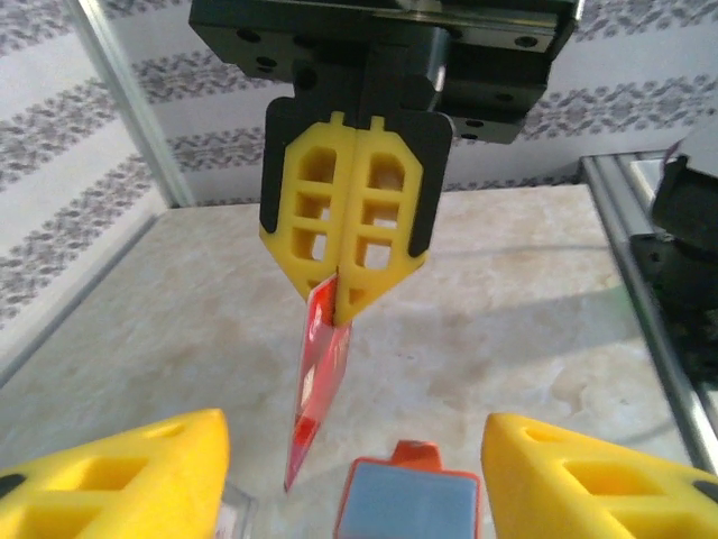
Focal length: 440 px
fingertip plane to the red card seen at (320,382) = 37 mm.
the red card seen at (320,382) lateral side = Left.
